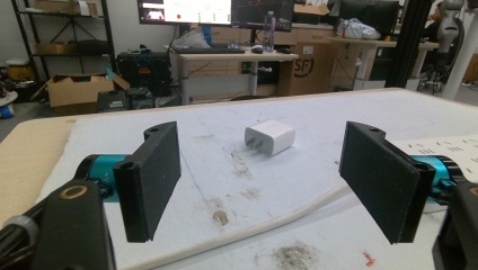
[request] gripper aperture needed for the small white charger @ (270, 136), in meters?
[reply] Around 0.063 m across.
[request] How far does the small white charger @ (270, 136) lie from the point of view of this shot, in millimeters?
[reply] Estimated at 295 mm.
